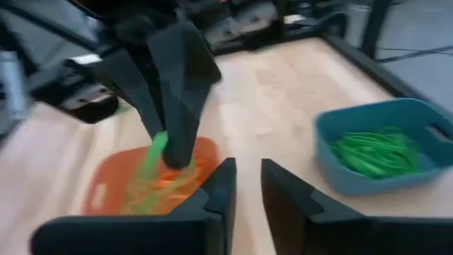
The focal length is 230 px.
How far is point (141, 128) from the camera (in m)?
0.42
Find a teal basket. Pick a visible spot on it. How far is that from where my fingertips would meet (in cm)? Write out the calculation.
Where the fingertips would meet: pixel (250, 168), depth: about 10.9 cm
Teal basket: pixel (406, 113), depth: about 30.9 cm
Forward = object depth - fingertip depth = 30.9 - 10.9 = 20.0 cm
Right of the fingertips: about 23.1 cm
Down from the fingertips: about -3.9 cm
Total distance = sqrt(forward^2 + right^2 + down^2) = sqrt(20.0^2 + 23.1^2 + (-3.9)^2) = 30.8 cm
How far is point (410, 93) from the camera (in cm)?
37.2
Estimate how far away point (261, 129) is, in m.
0.38
